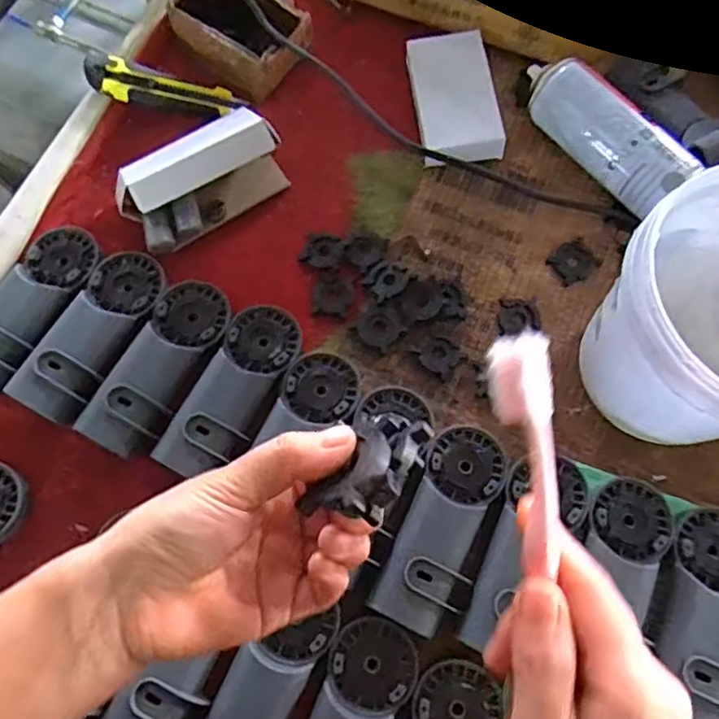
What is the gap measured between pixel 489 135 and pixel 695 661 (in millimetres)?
467

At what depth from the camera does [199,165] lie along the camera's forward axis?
22.28 inches

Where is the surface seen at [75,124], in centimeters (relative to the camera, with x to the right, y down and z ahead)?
(-27.7, -22.9, 61.8)

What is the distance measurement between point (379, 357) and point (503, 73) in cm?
32.5

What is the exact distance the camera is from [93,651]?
0.235 meters

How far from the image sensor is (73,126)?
2.026 ft

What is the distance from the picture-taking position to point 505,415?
0.234 meters

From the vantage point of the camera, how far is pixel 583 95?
556 mm

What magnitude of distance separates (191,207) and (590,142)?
36.7 cm

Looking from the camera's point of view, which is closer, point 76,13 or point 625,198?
point 625,198

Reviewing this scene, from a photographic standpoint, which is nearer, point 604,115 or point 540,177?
point 604,115

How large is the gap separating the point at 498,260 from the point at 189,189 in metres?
0.292

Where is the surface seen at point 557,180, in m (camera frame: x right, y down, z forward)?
(0.191, -0.173, 0.613)

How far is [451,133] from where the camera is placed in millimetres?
612

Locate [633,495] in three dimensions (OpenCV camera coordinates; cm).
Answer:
(21.9, 10.9, 50.9)

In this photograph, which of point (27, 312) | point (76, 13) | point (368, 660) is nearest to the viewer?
point (368, 660)

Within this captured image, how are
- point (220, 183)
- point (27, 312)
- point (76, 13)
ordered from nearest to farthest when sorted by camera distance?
point (27, 312) < point (220, 183) < point (76, 13)

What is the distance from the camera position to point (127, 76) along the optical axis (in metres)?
0.621

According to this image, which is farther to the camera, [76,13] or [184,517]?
[76,13]

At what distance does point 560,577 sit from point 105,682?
17.5 centimetres

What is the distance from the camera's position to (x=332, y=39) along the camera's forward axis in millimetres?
671

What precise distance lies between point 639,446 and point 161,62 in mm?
594

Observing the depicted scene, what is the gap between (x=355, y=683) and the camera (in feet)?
1.528
